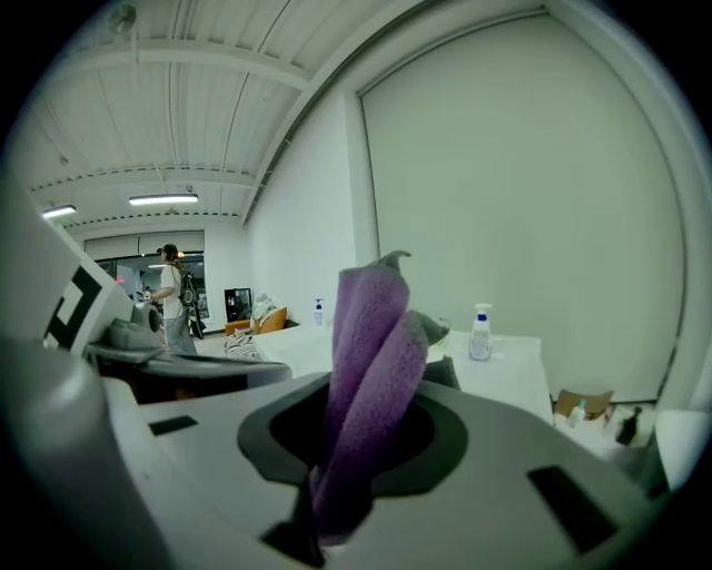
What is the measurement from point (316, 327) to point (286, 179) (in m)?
1.689

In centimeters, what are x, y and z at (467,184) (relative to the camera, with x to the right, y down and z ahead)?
(48.5, -45.4, 59.5)

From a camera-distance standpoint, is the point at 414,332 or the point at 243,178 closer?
the point at 414,332

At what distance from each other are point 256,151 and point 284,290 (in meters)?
2.023

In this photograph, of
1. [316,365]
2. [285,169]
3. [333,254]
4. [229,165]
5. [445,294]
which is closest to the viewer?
[316,365]

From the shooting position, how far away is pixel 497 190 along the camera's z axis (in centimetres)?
51.3

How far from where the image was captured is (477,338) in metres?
0.405

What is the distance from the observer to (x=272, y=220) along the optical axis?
6.506 ft

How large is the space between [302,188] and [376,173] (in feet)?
2.416

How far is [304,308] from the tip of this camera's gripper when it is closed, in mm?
1389

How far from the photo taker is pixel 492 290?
0.583 metres

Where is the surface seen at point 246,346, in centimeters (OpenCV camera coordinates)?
(-123.2, 66.2, 160.7)

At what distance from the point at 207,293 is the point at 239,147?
324.1cm

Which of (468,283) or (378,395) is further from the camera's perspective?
(468,283)

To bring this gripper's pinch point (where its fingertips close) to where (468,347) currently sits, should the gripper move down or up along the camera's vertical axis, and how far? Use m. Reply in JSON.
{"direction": "down", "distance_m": 0.128}

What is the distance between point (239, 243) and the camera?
3672mm

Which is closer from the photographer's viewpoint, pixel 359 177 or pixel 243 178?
pixel 359 177

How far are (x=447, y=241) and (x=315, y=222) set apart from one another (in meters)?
0.913

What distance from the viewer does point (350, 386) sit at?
2.92 inches

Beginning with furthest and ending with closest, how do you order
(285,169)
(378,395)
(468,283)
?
(285,169), (468,283), (378,395)

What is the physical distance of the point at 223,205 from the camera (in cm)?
298.3

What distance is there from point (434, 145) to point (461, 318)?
87.2 centimetres

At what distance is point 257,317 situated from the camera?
1884 mm

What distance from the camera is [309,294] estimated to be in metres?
1.309

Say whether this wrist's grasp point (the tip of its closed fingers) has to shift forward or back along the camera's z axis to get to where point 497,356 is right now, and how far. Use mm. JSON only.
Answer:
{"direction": "forward", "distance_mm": 281}

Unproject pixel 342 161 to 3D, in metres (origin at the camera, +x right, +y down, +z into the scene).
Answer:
(-0.099, -0.797, 0.924)

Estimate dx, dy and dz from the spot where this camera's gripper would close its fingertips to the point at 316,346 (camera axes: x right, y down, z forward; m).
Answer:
(-0.171, 0.206, 0.587)
